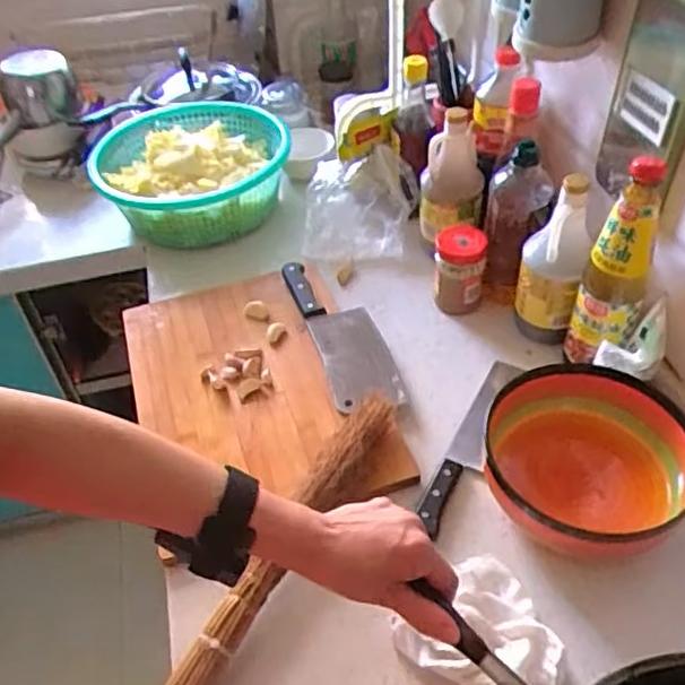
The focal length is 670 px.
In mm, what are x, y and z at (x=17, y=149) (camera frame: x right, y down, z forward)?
(-587, -348, 1208)

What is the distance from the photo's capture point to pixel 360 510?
1.615 ft

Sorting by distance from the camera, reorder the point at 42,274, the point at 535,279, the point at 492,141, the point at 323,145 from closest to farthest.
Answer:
the point at 535,279 → the point at 492,141 → the point at 42,274 → the point at 323,145

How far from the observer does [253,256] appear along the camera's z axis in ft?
3.474

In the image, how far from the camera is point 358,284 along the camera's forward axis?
3.206 feet

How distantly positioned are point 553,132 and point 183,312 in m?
0.565

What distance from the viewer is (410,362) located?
878mm

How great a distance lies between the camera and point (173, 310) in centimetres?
93.0

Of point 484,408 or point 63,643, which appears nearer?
point 484,408

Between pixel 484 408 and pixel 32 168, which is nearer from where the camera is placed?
pixel 484 408

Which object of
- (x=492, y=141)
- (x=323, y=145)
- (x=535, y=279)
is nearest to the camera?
(x=535, y=279)

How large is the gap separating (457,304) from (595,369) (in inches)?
9.03

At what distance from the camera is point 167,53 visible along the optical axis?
128.5 cm

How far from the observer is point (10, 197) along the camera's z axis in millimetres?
1197

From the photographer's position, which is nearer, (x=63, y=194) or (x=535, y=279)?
(x=535, y=279)

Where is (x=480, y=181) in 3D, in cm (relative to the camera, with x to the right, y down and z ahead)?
(19.2, -22.3, 92.6)

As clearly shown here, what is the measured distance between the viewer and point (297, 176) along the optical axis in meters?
1.166

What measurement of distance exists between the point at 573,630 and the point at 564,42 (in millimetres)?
635

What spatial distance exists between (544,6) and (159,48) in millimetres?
837

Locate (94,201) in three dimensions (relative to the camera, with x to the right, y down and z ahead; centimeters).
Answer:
(-43.8, -24.9, 118.1)

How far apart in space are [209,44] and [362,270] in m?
0.689

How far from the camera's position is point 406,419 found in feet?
2.571

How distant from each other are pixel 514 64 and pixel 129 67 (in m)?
0.806
